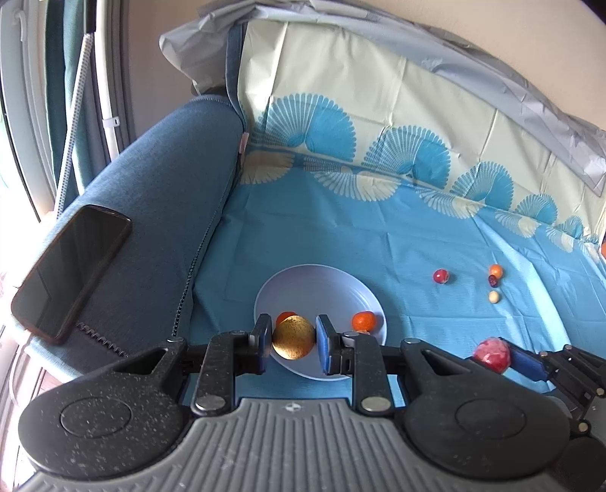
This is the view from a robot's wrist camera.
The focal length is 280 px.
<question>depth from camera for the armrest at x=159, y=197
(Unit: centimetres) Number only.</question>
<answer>33.7</answer>
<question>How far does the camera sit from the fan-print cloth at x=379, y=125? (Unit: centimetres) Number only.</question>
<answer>64.9</answer>
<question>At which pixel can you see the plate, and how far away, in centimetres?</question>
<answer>x=322, y=282, 45.7 cm</answer>
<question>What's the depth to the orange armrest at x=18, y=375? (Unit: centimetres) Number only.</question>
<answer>orange armrest not visible</answer>
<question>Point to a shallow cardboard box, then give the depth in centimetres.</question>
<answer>not in frame</answer>
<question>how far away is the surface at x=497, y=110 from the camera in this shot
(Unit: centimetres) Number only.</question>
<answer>58.5</answer>
